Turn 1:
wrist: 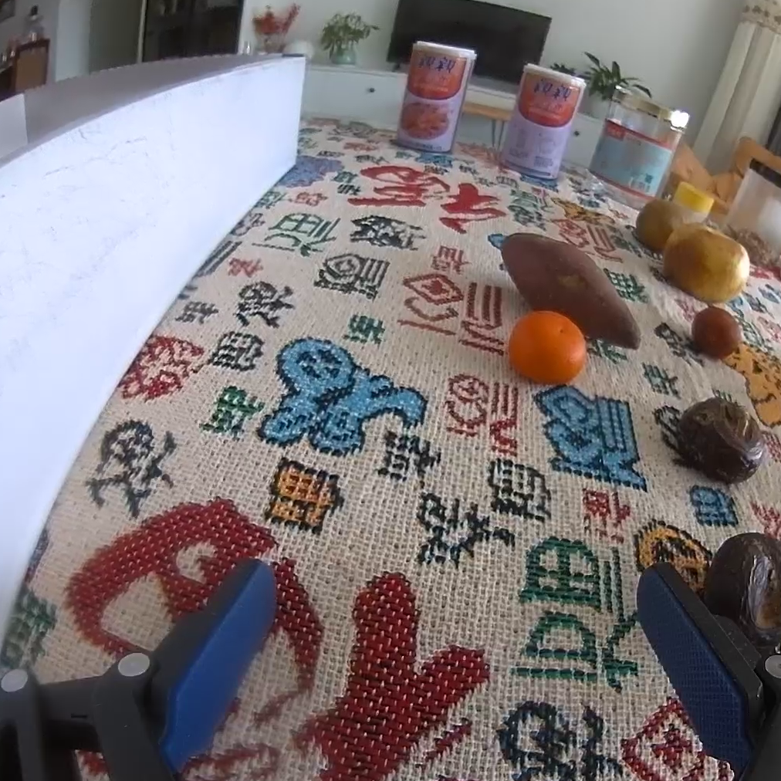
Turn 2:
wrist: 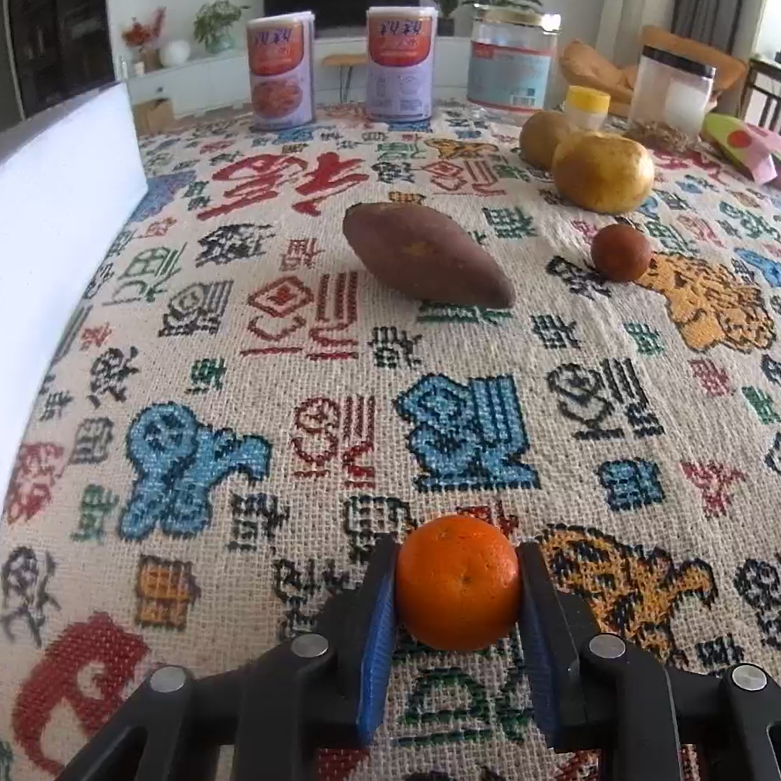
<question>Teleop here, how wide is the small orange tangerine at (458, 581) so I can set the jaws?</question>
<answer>1.1 inches</answer>
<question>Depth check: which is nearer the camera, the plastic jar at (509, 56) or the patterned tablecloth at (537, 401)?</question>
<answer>the patterned tablecloth</answer>
